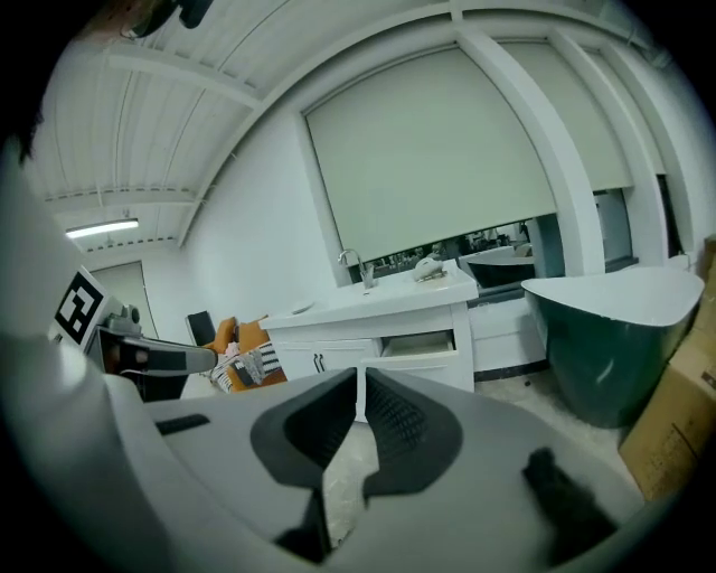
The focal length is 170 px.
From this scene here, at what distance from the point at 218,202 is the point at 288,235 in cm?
165.0

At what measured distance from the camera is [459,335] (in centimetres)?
48.6

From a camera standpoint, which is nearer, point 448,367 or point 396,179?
point 448,367

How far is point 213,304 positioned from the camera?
7.940 feet

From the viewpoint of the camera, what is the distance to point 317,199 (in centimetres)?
121.9

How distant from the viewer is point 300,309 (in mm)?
964

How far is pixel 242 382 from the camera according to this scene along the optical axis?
0.930 m

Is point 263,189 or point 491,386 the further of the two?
point 263,189

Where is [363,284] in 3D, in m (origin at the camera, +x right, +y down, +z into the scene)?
(0.020, -0.007, 1.134)

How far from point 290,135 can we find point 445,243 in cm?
161.8

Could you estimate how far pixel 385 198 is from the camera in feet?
3.741

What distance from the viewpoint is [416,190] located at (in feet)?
3.413

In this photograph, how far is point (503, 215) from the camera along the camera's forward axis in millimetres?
839

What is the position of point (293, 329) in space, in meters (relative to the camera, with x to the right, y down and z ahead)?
(-0.330, 0.217, 0.795)

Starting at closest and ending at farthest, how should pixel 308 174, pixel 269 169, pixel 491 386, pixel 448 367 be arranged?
1. pixel 448 367
2. pixel 491 386
3. pixel 308 174
4. pixel 269 169

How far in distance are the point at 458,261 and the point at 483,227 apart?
0.282m

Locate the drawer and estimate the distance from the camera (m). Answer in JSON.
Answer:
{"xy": [421, 345], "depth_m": 0.671}

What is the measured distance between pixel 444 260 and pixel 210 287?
3.375 m
